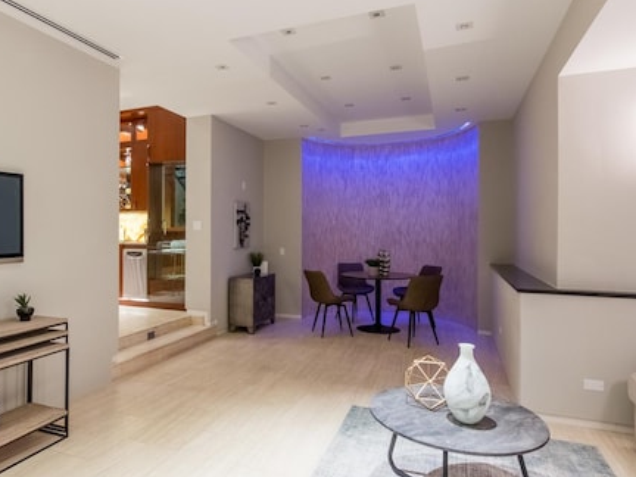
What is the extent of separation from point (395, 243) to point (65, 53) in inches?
236

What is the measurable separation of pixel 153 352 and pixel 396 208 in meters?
4.95

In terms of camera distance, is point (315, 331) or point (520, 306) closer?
point (520, 306)

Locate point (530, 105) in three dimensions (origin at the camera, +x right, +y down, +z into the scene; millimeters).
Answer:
(2208, -1415, 4937)

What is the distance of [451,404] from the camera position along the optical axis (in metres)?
2.33

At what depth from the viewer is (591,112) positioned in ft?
12.0

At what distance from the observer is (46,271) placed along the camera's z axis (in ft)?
10.6

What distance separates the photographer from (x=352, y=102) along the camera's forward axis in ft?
20.4

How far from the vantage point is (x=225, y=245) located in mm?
6224

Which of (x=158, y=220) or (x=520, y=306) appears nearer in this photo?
(x=520, y=306)

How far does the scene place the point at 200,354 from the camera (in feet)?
16.7

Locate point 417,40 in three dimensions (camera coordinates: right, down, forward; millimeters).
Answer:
(910, -1872, 4248)

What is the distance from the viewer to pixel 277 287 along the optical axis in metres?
7.45

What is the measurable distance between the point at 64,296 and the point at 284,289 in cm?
431

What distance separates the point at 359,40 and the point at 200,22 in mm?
1665

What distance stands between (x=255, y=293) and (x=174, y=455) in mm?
3553

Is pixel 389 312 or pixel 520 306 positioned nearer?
pixel 520 306

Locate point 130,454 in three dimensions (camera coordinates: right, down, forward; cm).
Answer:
(-122, 140, 274)

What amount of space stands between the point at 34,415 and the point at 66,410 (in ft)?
0.67

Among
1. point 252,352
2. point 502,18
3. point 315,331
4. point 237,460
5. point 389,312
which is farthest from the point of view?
point 389,312

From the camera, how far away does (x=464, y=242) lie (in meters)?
7.34

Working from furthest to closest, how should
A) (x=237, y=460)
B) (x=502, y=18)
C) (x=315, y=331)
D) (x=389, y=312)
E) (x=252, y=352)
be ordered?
(x=389, y=312) → (x=315, y=331) → (x=252, y=352) → (x=502, y=18) → (x=237, y=460)

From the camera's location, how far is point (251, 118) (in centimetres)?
596
